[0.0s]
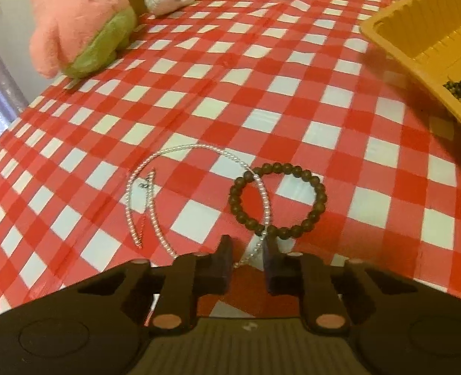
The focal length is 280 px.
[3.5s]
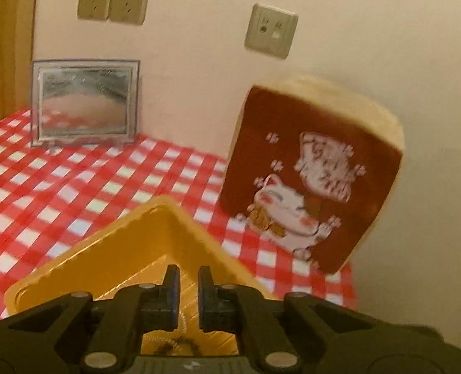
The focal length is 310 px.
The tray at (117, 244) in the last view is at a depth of 30.2cm.
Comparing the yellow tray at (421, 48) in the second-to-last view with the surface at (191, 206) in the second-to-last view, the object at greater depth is the yellow tray at (421, 48) in the second-to-last view.
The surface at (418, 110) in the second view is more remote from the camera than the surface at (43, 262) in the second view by 20.1cm.
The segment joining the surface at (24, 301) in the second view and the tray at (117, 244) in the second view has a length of 11.7cm.
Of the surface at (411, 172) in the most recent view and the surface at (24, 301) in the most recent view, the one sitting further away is the surface at (411, 172) in the most recent view.
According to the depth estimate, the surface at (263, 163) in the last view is 45.3cm from the camera.
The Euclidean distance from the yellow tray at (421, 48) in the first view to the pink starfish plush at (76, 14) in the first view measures 43.9cm.
